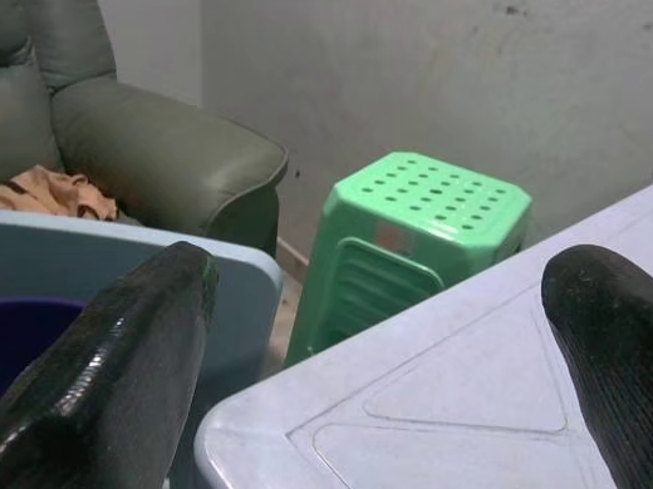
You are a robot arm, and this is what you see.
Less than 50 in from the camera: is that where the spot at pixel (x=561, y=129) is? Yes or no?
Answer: yes
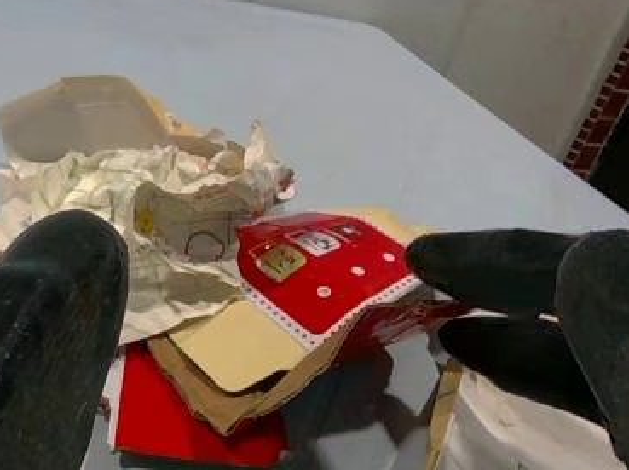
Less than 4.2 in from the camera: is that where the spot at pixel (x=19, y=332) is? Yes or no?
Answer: yes
